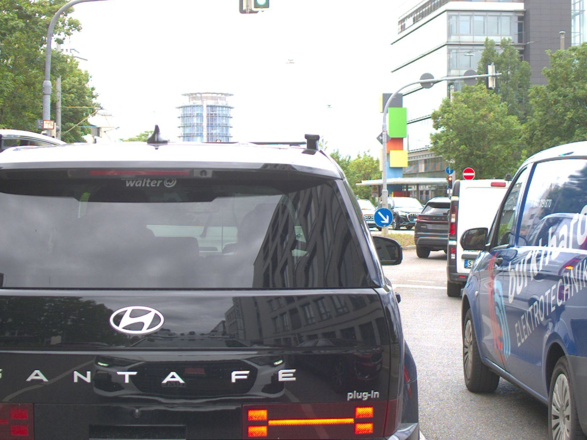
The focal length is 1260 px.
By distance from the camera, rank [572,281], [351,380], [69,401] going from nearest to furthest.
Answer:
[69,401], [351,380], [572,281]

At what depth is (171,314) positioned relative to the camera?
12.5 feet

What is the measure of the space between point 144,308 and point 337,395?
66 cm

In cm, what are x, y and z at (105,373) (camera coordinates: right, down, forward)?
(-57, 46, 382)

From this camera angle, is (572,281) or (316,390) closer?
(316,390)

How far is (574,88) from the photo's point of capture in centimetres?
6519

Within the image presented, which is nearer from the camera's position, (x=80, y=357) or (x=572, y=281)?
(x=80, y=357)

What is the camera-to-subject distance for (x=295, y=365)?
149 inches

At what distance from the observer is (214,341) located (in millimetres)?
3811

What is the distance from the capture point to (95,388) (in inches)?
148

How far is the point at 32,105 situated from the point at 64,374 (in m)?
57.0

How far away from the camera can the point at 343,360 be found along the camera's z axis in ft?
12.6

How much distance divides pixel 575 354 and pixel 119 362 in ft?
11.3

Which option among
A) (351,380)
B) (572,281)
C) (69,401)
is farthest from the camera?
(572,281)

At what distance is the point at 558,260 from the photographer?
719 cm

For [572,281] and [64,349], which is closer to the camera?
[64,349]

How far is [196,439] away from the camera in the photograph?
3.76 meters

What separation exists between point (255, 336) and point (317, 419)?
0.32 m

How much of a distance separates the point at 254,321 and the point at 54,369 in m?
0.63

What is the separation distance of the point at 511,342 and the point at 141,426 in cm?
509

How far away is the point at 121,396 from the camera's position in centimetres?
379

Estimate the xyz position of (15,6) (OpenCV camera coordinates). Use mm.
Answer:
(-10821, -8238, 48689)

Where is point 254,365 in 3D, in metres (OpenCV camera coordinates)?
(-0.12, 0.44, 3.85)
